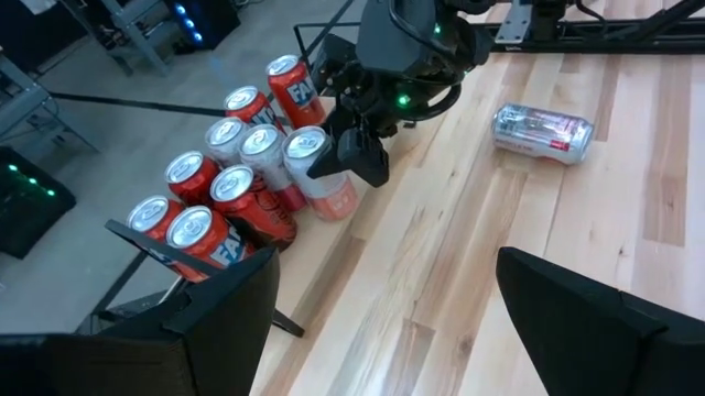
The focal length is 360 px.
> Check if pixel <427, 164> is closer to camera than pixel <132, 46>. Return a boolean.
True
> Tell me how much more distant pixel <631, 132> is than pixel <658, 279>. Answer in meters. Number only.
0.12
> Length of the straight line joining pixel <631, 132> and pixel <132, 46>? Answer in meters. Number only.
3.63
